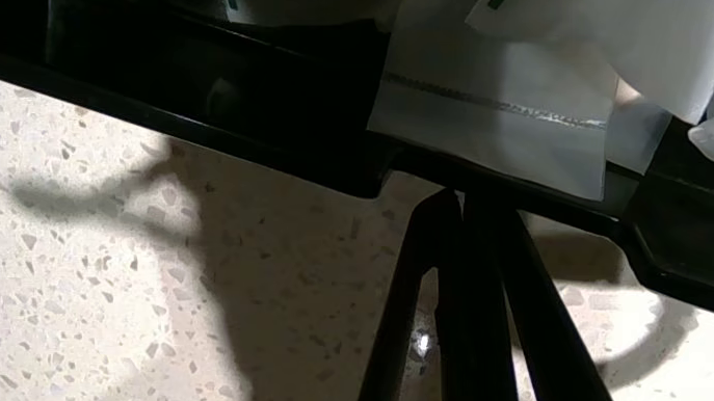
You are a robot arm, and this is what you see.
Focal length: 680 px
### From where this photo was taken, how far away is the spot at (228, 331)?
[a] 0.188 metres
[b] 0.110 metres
[a]

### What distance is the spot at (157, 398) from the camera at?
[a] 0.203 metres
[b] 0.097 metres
[a]

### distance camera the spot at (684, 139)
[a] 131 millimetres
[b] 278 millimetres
[a]

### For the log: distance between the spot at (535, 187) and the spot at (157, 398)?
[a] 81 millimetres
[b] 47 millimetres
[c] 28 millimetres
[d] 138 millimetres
[d]

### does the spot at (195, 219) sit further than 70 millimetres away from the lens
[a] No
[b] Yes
[b]

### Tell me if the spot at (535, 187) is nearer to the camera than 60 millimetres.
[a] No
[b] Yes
[a]

